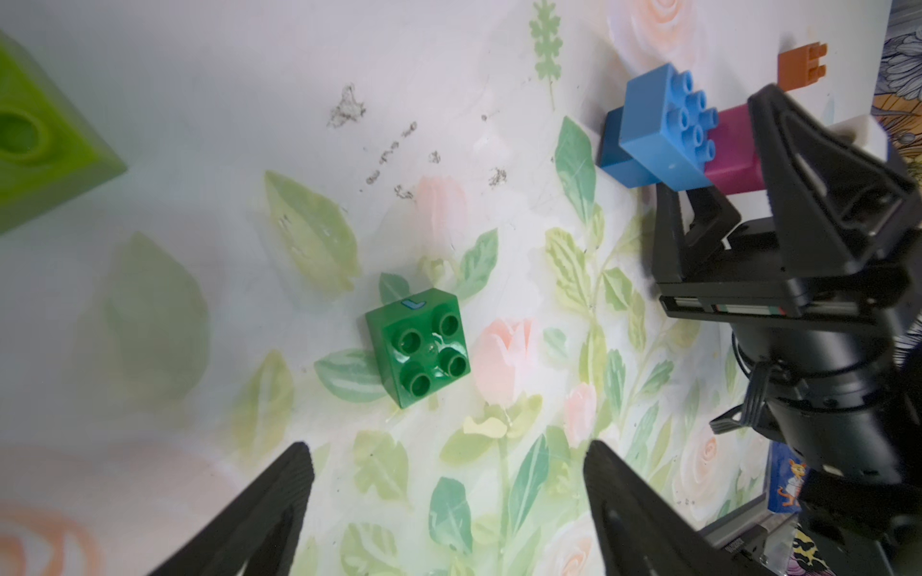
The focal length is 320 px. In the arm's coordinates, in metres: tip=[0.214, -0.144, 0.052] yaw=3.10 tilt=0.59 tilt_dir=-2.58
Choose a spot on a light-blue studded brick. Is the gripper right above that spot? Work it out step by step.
Light-blue studded brick: pixel (663, 134)
Where the gripper would land: (413, 412)
Error right in the picture ≈ 0.117 m
Error up in the picture ≈ 0.103 m
Picture right, in the arm's axes = (cos(yaw), sin(yaw)) = (cos(3.10), sin(3.10)) = (-0.999, 0.042)
Picture up, in the arm's axes = (-sin(yaw), cos(yaw)) = (-0.042, -0.999)
Move = error right * picture right + error up * picture up = 0.117 * (-0.999, 0.042) + 0.103 * (-0.042, -0.999) = (-0.121, -0.098) m
Goal = tip + move = (0.214, -0.144) + (-0.121, -0.098) = (0.093, -0.242) m
Distance to move = sqrt((-0.121)^2 + (-0.098)^2) = 0.156 m
Lined up (within 0.02 m)? 0.156 >= 0.02, so no
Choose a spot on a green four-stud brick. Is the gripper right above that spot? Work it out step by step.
Green four-stud brick: pixel (418, 346)
Where the gripper would land: (413, 412)
Error right in the picture ≈ 0.001 m
Error up in the picture ≈ 0.024 m
Picture right, in the arm's axes = (cos(yaw), sin(yaw)) = (cos(3.10), sin(3.10)) = (-0.999, 0.042)
Picture up, in the arm's axes = (-sin(yaw), cos(yaw)) = (-0.042, -0.999)
Move = error right * picture right + error up * picture up = 0.001 * (-0.999, 0.042) + 0.024 * (-0.042, -0.999) = (-0.002, -0.024) m
Goal = tip + move = (0.214, -0.144) + (-0.002, -0.024) = (0.212, -0.168) m
Distance to move = sqrt((-0.002)^2 + (-0.024)^2) = 0.024 m
Lined up (within 0.02 m)? 0.024 >= 0.02, so no
